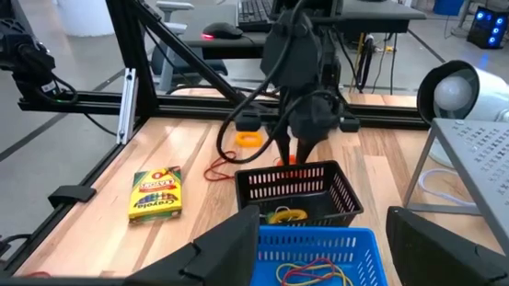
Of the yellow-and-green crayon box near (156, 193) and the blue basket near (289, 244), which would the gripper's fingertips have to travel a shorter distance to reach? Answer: The blue basket.
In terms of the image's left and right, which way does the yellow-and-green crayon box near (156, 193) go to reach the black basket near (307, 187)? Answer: Right.
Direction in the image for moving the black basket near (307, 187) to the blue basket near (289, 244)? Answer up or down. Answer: Down.
